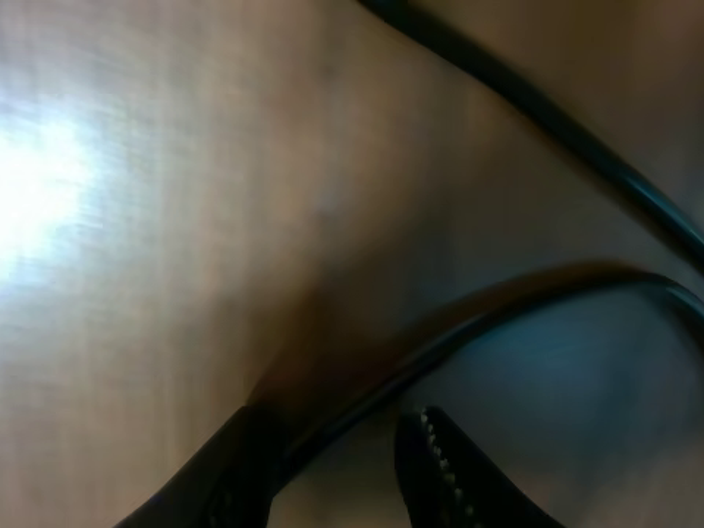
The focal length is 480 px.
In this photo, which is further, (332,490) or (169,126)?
(332,490)

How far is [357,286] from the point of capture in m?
0.095

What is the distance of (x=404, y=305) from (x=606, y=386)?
0.055 meters

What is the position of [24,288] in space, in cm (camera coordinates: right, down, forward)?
(-5.8, 0.4, 8.2)

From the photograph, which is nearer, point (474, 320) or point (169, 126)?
point (169, 126)

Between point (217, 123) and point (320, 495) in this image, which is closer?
point (217, 123)

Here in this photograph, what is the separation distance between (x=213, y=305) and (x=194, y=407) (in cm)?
2.2

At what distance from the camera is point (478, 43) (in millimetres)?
83

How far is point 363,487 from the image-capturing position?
0.351ft

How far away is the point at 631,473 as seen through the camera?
0.409 ft

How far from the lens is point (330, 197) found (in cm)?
8.9

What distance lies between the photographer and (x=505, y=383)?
0.347ft

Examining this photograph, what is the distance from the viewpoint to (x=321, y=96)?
83 mm

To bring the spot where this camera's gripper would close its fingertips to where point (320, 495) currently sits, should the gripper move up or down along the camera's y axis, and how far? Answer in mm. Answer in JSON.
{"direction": "down", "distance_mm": 17}

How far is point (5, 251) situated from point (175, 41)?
46mm

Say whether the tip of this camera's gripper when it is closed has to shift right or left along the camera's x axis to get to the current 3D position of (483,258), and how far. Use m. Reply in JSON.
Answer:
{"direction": "right", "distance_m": 0.030}

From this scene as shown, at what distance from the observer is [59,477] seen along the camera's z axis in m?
0.093

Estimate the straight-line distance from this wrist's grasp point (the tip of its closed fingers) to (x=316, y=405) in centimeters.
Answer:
0.7

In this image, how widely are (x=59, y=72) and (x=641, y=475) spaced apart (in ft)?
0.520

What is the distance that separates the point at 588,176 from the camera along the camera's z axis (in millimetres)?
97

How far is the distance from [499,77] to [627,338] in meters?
0.066

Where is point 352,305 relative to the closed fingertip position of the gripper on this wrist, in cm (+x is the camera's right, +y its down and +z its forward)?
(0.3, -2.6, 0.0)

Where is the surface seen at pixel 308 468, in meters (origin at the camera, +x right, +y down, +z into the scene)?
(-0.009, 0.044, 0.102)

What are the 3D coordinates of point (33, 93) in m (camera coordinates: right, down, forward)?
(-0.050, -0.027, 0.073)

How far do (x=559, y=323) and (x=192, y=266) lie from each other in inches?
3.03
